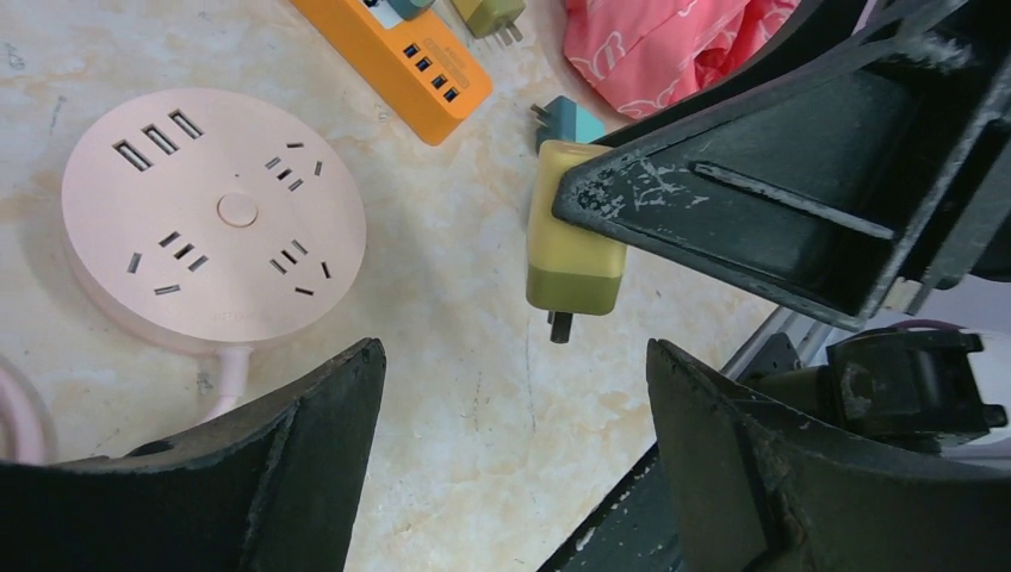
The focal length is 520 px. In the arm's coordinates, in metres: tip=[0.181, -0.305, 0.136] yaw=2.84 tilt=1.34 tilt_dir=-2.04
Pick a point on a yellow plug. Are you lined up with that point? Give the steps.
Yellow plug: pixel (574, 259)
Where the gripper would land, going straight down: (359, 412)
Offset right in the picture ~ 0.003 m
Offset up in the picture ~ 0.021 m
Picture right, in the arm's axes = (cos(yaw), sin(yaw)) = (cos(2.84), sin(2.84)) = (-0.955, 0.297)
Picture up, in the arm's axes = (-sin(yaw), cos(yaw)) = (-0.297, -0.955)
Move = offset right * picture right + offset up * picture up = 0.003 * (-0.955, 0.297) + 0.021 * (-0.297, -0.955) = (-0.009, -0.019) m
New position = tip + move = (0.181, -0.305) + (-0.009, -0.019) = (0.172, -0.324) m
Distance to move = sqrt((-0.009)**2 + (-0.019)**2) = 0.021 m
Lined up (within 0.02 m)? 0.021 >= 0.02, so no
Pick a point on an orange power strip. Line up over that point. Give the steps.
Orange power strip: pixel (409, 56)
Where the gripper would land, going straight down: (359, 412)
Offset right in the picture ~ -0.008 m (measured parallel to the ground, though from here the point appears right of the landing spot)
Offset up in the picture ~ 0.191 m
Picture right, in the arm's axes = (cos(yaw), sin(yaw)) = (cos(2.84), sin(2.84)) = (-0.955, 0.297)
Picture up, in the arm's axes = (-sin(yaw), cos(yaw)) = (-0.297, -0.955)
Move = offset right * picture right + offset up * picture up = -0.008 * (-0.955, 0.297) + 0.191 * (-0.297, -0.955) = (-0.049, -0.185) m
New position = tip + move = (0.181, -0.305) + (-0.049, -0.185) = (0.132, -0.490) m
Distance to move = sqrt((-0.049)**2 + (-0.185)**2) = 0.191 m
Lined up before the move (within 0.02 m)? 0.191 >= 0.02, so no
